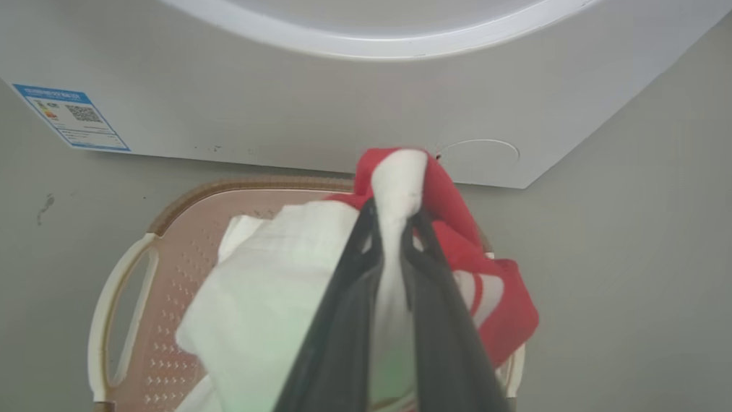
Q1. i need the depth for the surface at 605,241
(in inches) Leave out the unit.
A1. 21.0

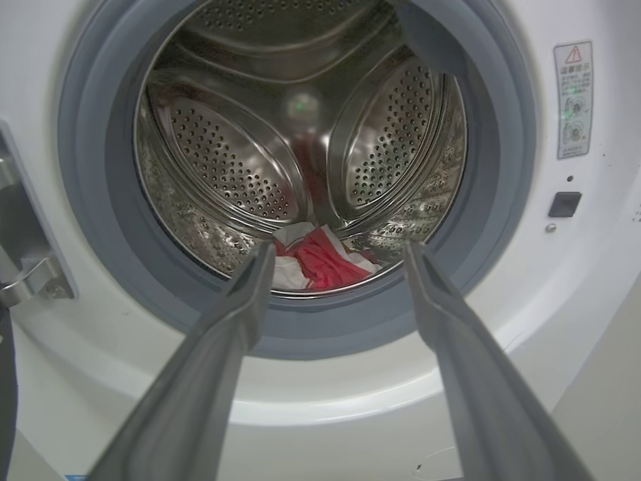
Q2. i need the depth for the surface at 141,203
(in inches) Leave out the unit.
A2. 12.1

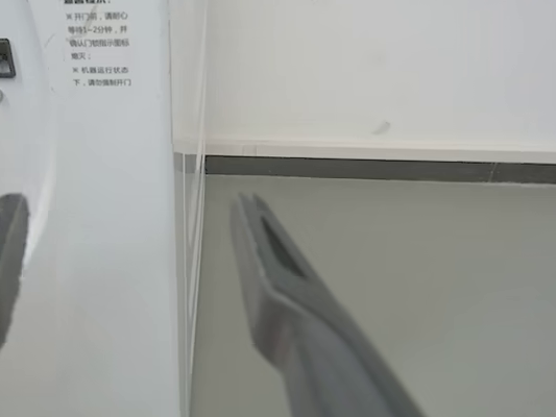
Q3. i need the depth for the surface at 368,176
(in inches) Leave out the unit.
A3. 40.1

